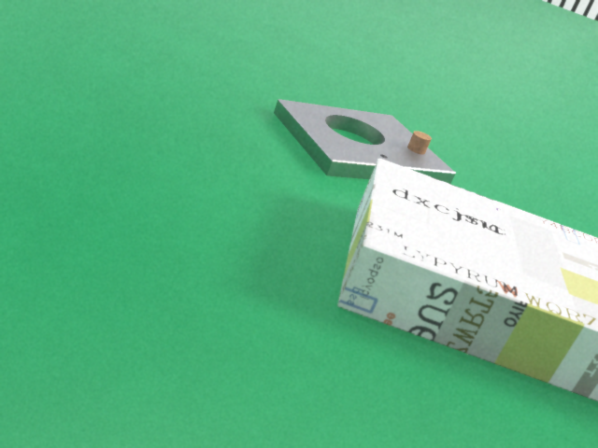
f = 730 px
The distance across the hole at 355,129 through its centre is 0.040 meters.
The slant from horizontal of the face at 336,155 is 1 deg.
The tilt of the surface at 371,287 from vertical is 0 deg.
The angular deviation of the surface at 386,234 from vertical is 90 deg.
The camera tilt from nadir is 62 deg.
